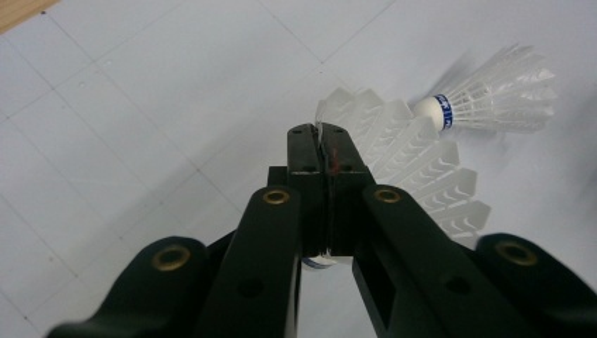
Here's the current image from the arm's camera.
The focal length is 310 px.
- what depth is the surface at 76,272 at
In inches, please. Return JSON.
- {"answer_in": 6.7}
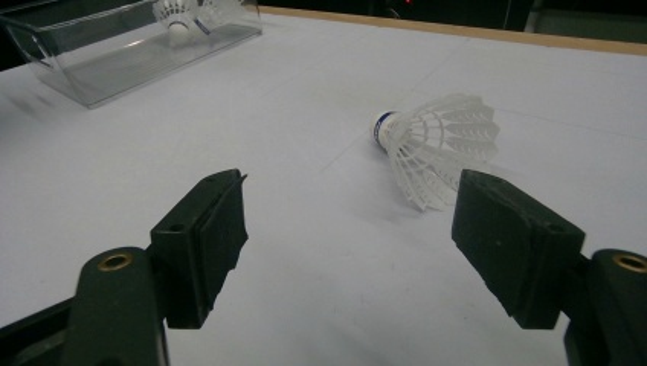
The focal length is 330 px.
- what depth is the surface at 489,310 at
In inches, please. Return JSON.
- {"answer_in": 5.6}
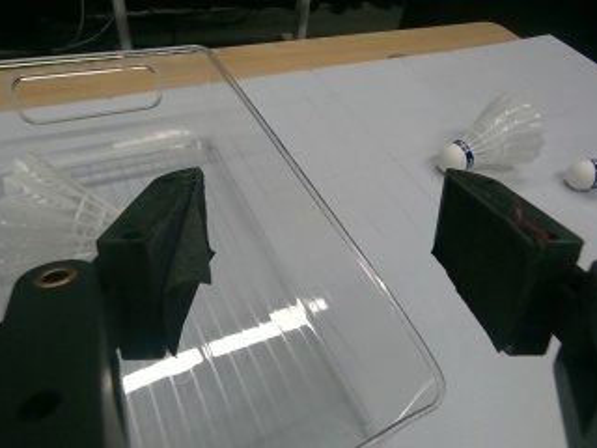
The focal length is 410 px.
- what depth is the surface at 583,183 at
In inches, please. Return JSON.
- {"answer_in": 13.3}
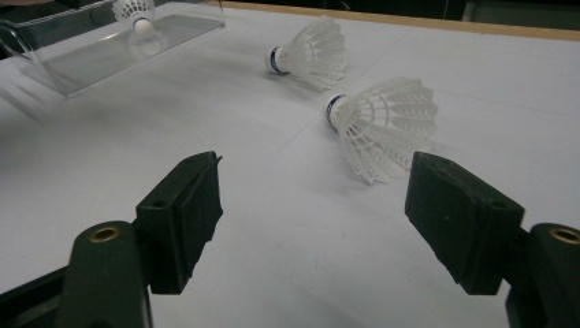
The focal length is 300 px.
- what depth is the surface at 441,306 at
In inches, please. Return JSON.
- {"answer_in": 5.1}
